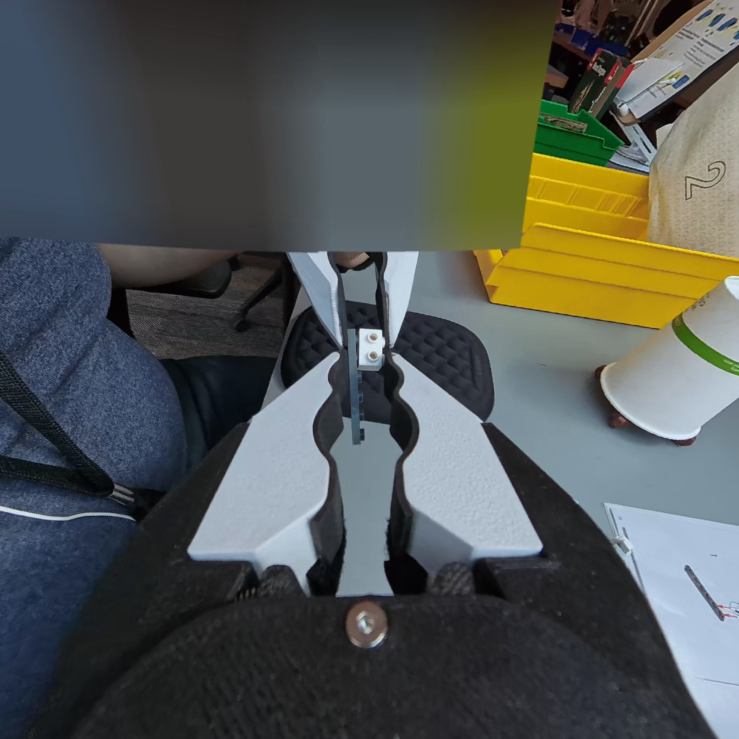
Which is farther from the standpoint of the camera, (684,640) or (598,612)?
(684,640)

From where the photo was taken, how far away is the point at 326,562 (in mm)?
200

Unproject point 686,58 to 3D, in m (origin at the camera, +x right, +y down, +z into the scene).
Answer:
(0.669, -0.655, 0.754)

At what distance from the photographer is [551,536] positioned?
0.211ft

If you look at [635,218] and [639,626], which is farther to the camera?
[635,218]

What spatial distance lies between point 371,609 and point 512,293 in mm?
394

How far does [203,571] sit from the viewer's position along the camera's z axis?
5.9 centimetres

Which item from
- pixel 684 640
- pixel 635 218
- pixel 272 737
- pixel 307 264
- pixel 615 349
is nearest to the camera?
pixel 272 737

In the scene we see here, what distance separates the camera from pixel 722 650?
7.87 inches

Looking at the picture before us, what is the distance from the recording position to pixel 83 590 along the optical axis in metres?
0.167

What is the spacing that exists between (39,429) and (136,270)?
236 mm

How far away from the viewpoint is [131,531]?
192 mm

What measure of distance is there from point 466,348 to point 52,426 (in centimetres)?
28.8

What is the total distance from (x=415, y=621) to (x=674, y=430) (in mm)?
341

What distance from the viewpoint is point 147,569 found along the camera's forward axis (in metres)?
0.060

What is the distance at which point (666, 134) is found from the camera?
475 mm

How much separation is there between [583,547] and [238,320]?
134.9 centimetres

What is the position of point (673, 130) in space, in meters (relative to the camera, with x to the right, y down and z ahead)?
(0.390, -0.305, 0.454)

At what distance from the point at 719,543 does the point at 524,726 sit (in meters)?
0.330

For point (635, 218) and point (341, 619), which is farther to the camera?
point (635, 218)

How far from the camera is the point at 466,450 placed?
0.085m

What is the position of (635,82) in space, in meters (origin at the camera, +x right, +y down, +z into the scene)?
(0.625, -0.671, 0.836)

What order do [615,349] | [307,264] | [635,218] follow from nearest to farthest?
[307,264], [615,349], [635,218]
